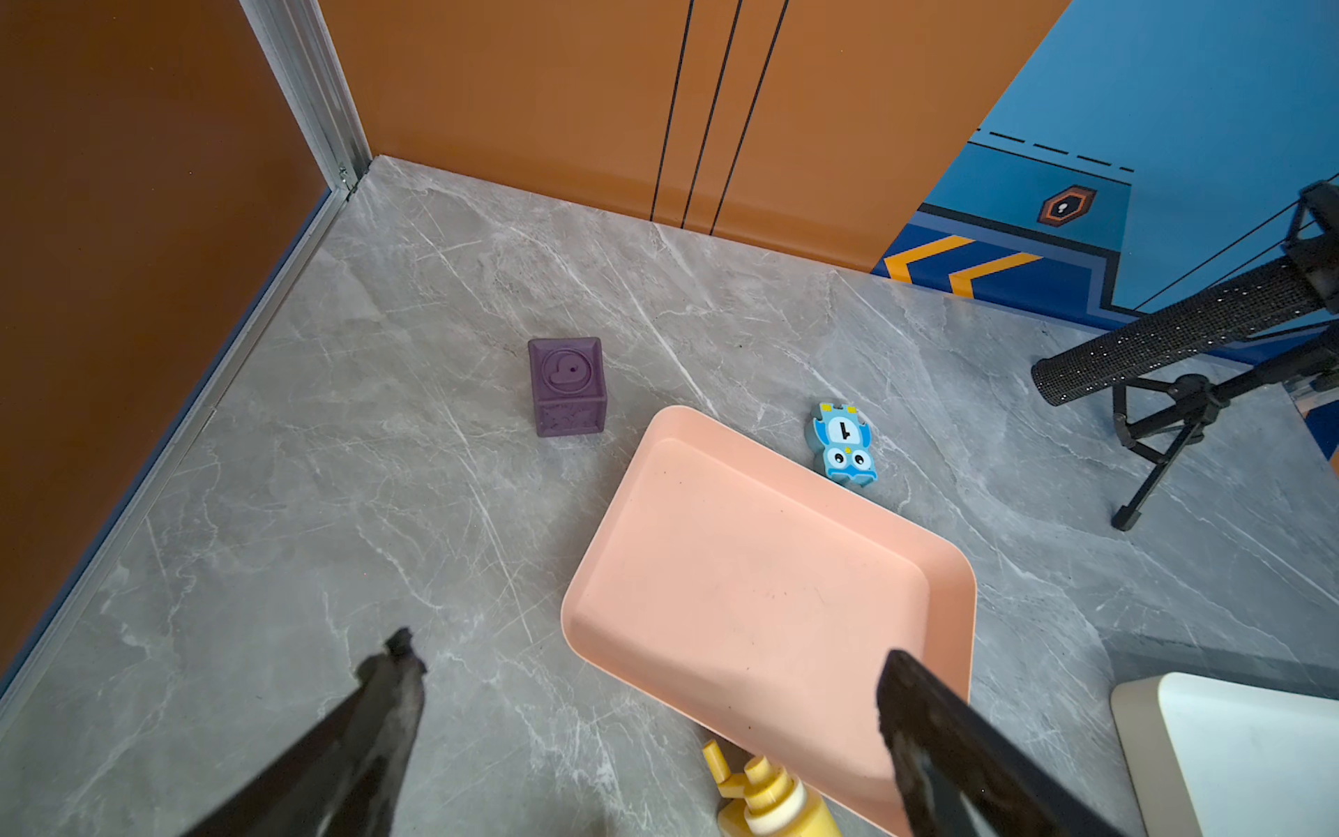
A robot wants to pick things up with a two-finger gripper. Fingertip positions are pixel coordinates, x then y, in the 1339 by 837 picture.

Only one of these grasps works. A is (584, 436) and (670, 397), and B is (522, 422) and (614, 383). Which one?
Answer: B

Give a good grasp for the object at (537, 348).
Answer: [[520, 396], [614, 389]]

